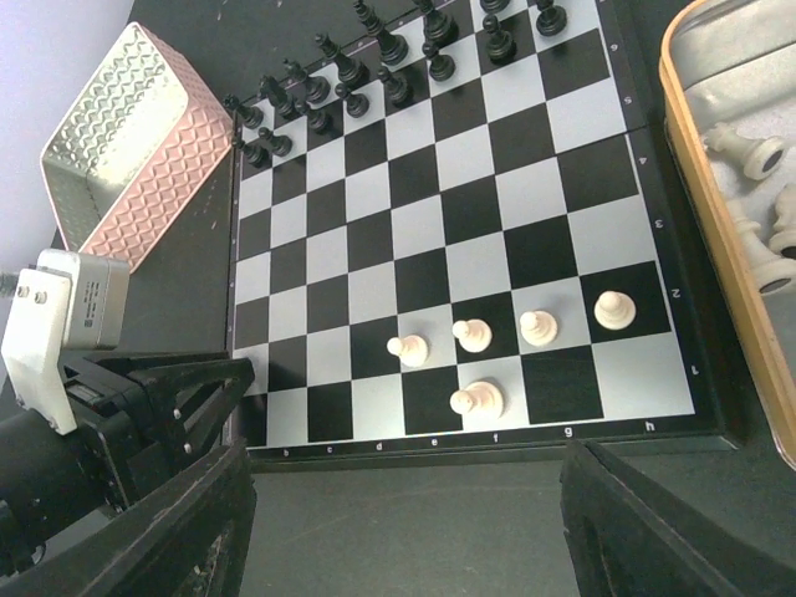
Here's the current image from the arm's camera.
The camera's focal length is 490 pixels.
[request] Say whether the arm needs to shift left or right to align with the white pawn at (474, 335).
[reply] Right, no doubt.
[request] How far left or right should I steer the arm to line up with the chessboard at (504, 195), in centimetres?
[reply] 5.0cm to the right, roughly.
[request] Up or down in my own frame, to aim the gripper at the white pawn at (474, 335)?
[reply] Move down.
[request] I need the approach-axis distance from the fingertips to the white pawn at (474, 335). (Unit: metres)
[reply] 0.127m forward.
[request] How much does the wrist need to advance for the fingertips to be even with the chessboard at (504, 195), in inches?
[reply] I'd say 6.9in.
